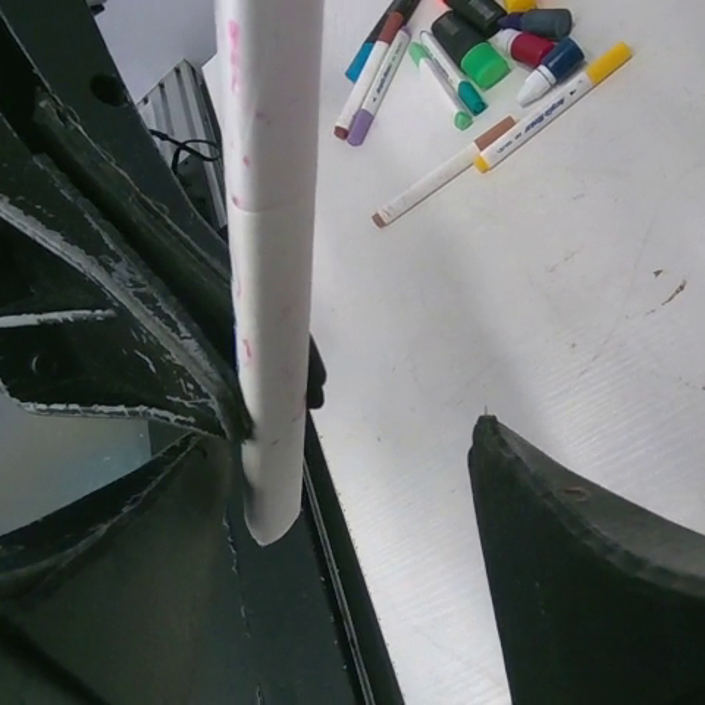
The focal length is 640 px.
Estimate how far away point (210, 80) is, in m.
0.745
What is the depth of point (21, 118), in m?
0.135
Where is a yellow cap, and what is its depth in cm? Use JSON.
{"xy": [607, 65], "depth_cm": 41.9}
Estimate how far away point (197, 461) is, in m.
0.116
